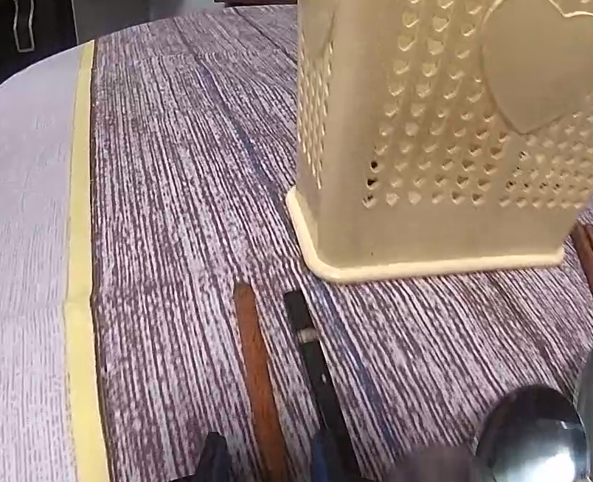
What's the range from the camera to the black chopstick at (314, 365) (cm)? Somewhere near 14.3 centimeters.
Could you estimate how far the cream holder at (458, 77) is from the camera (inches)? Estimated at 4.8 inches.
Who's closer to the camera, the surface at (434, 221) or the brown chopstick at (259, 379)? It looks like the brown chopstick at (259, 379) is nearer.
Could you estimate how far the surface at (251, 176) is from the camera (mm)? Estimated at 222 millimeters.
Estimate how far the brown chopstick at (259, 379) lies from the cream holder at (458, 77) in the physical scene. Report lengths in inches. My estimate is 4.4 inches.
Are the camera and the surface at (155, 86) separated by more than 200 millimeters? Yes
